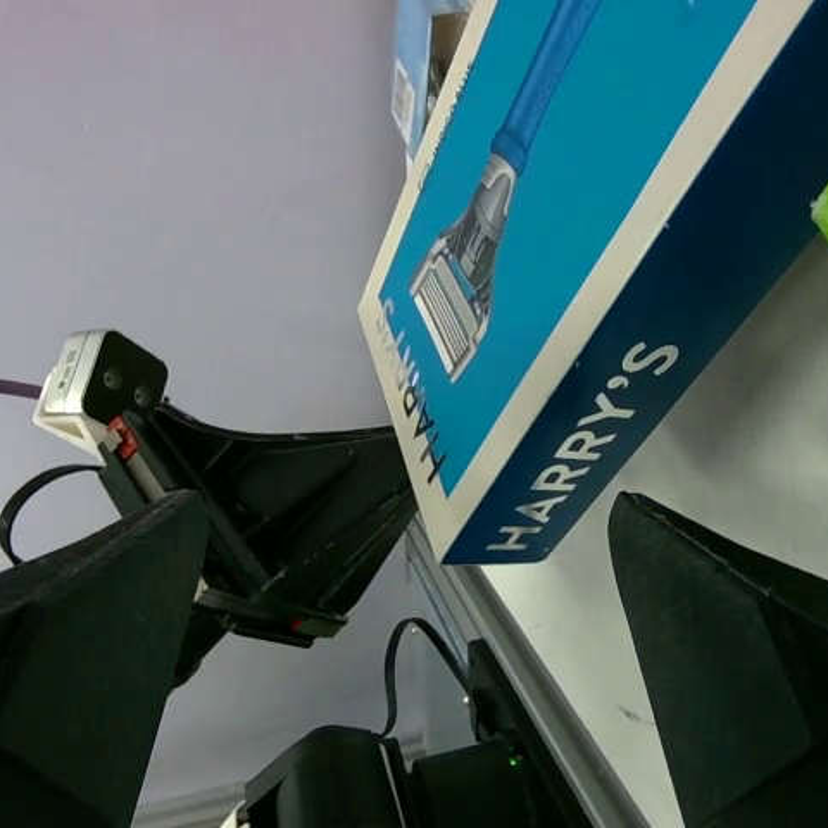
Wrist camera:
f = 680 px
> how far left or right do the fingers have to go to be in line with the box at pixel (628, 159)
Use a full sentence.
Taken left-right from the claw, the box at pixel (628, 159) is located 4.2 cm right.
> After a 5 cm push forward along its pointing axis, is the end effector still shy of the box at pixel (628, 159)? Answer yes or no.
no
